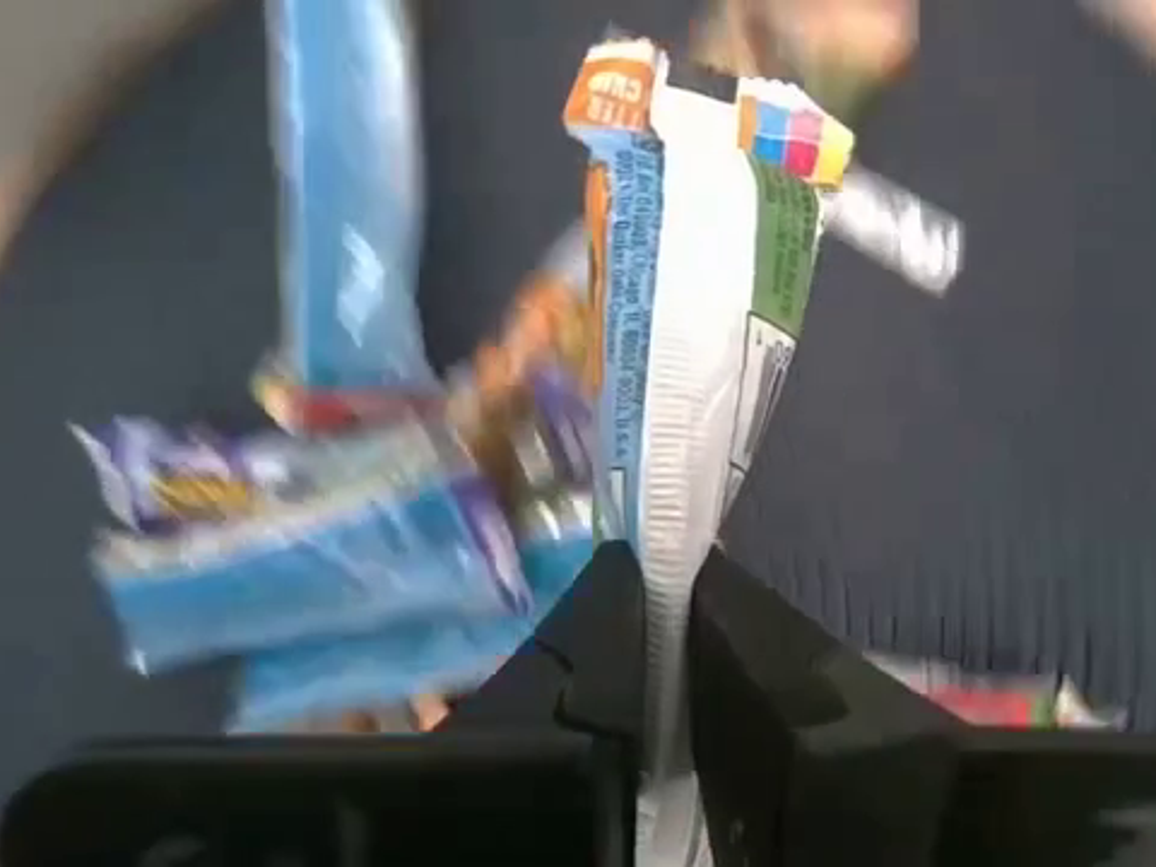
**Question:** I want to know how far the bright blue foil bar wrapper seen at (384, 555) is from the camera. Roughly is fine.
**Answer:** about 6 in

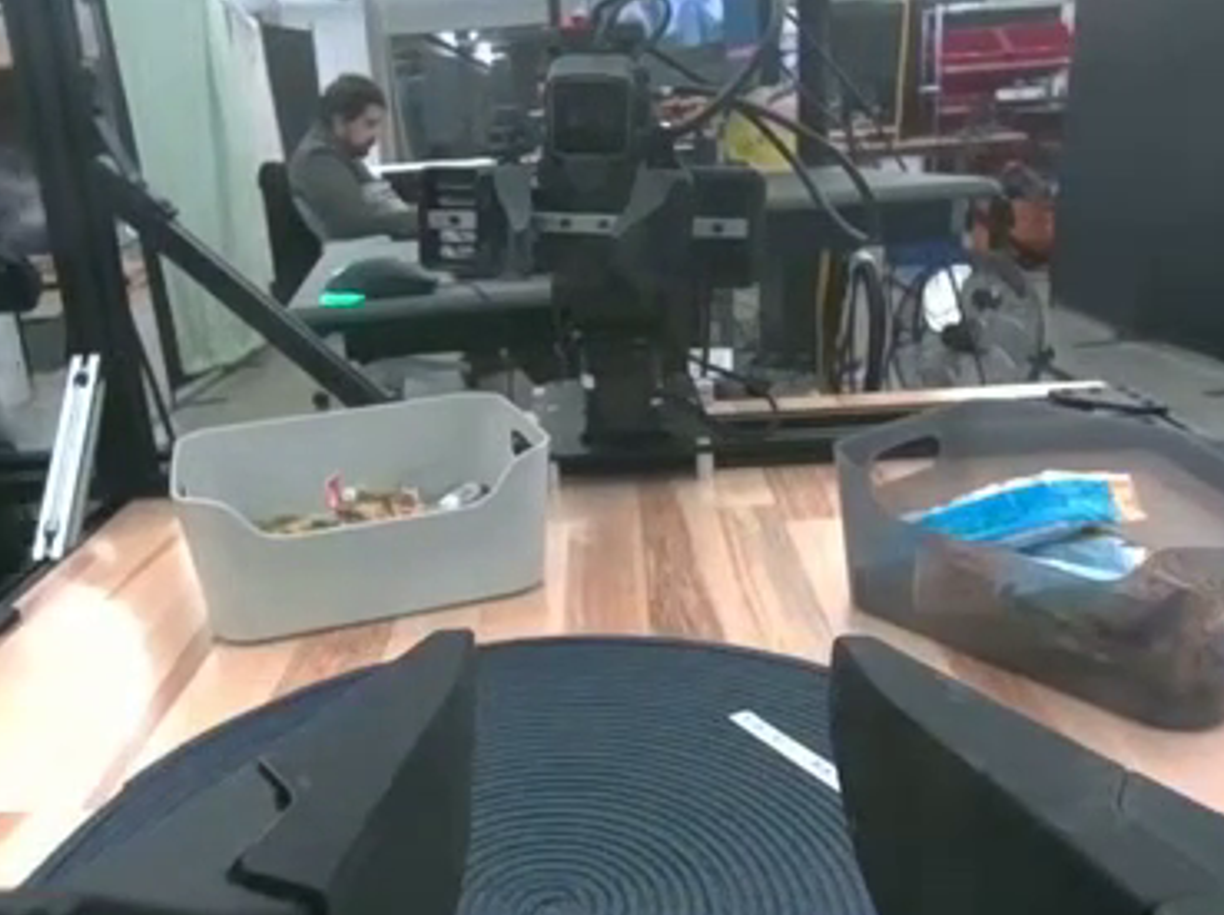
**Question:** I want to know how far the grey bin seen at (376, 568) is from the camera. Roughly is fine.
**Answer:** about 22 in

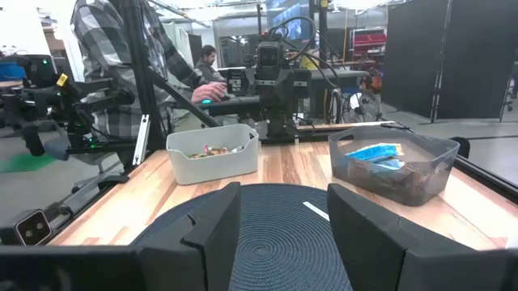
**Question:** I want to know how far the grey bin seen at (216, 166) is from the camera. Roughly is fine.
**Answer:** about 22 in

